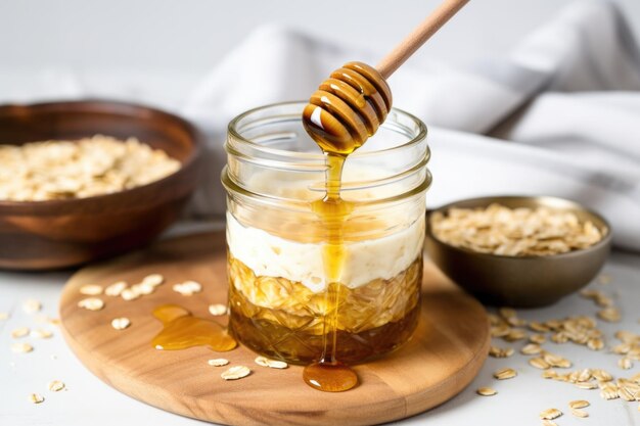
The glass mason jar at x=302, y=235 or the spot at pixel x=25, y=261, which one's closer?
the glass mason jar at x=302, y=235
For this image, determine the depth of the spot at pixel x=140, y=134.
745 millimeters
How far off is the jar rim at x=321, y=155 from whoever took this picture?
541 millimeters
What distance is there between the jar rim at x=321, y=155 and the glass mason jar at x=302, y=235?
32 millimeters
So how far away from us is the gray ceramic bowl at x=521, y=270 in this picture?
610 millimeters
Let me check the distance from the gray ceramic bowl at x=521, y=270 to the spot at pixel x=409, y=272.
68 millimeters
